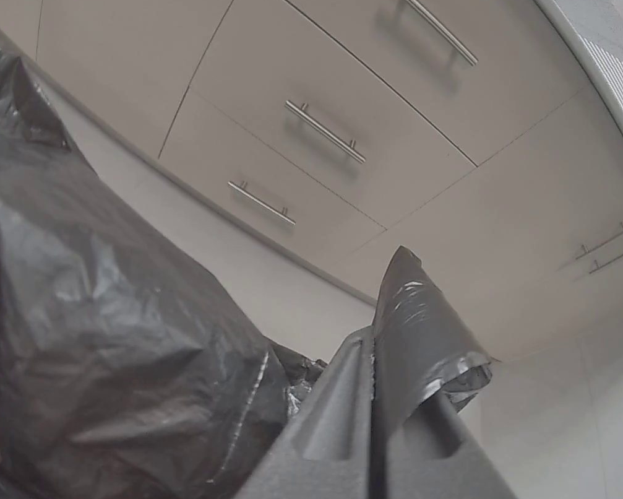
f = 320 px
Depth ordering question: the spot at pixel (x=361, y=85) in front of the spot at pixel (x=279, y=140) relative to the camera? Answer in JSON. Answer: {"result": true}
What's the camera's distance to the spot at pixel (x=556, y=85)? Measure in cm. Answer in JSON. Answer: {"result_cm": 31.6}
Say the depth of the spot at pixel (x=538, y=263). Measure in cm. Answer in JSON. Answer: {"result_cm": 60.0}
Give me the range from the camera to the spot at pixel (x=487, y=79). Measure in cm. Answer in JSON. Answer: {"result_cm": 34.2}
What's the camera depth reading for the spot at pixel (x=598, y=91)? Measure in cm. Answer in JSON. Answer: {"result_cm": 30.0}
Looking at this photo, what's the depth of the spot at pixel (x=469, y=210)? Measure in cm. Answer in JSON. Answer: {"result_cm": 53.3}
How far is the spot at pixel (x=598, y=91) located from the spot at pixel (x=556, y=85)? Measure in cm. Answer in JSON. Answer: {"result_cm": 7.3}
